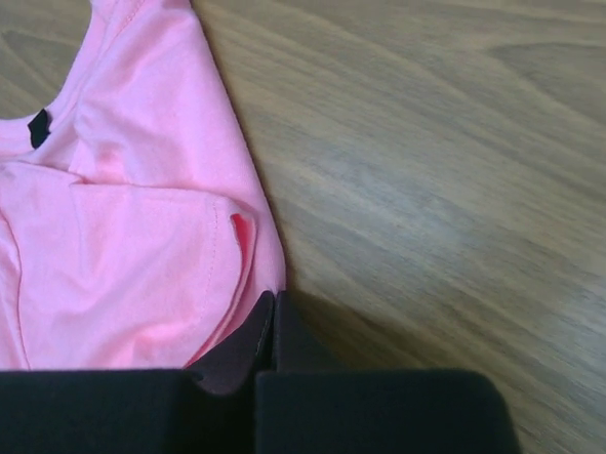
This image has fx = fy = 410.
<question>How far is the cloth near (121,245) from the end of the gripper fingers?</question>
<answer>about 91 millimeters</answer>
